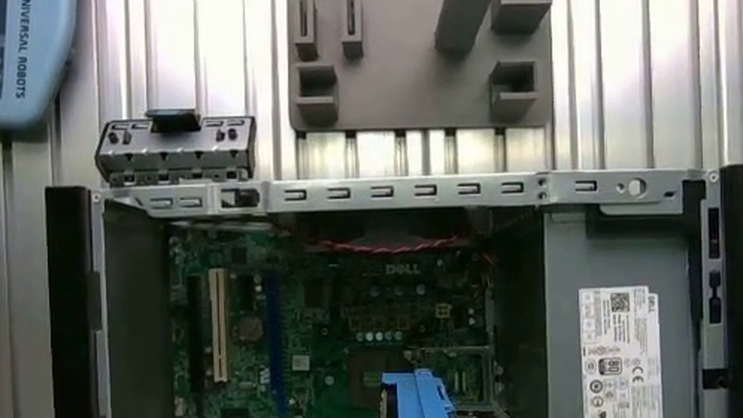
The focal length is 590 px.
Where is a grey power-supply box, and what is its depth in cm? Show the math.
Position in the image: (621, 351)
Edge pixels: (547, 336), (693, 333)
Size in pixels = √((693 − 547)² + (336 − 333)²) = 146 px
Real size ≈ 7.9 cm
Distance = focal length × real size / size in pixels = 590 × 7.9 / 146 = 31.9 cm
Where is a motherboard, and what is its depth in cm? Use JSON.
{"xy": [340, 351], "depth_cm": 45.4}
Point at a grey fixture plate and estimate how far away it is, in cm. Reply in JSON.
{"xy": [422, 23], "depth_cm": 46.3}
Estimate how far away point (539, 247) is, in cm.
32.4
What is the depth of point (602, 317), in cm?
31.5
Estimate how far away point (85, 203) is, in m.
0.302
